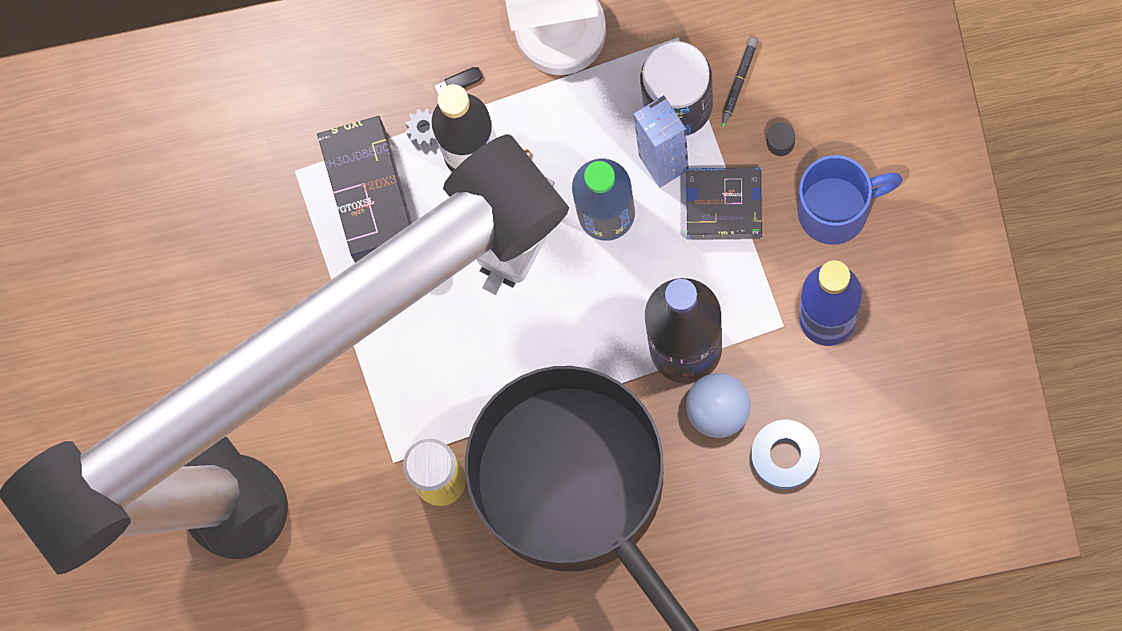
Operator: width of the roll of tape in centimetres?
Robot: 7 cm.
Operator: Guess how far the plug at pixel (462, 78) is from the lens. [centimetres]
Robot: 344 cm.
Operator: distance from the plug at pixel (462, 78) to the roll of tape at pixel (790, 435) in centimetres?
Robot: 52 cm.
Operator: Give the depth of the box at pixel (661, 141) relative to the camera. [centimetres]
Robot: 324 cm.
